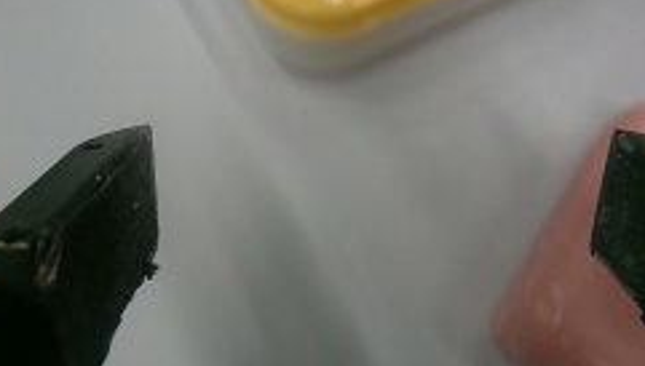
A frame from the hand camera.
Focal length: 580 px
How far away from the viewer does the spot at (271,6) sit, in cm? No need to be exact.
16 centimeters.

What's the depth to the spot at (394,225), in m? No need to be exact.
0.17 meters.

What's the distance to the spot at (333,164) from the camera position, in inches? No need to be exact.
7 inches.

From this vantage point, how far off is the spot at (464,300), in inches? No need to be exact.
6 inches.

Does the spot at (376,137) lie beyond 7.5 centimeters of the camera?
Yes.

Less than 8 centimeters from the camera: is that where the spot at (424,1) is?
No.

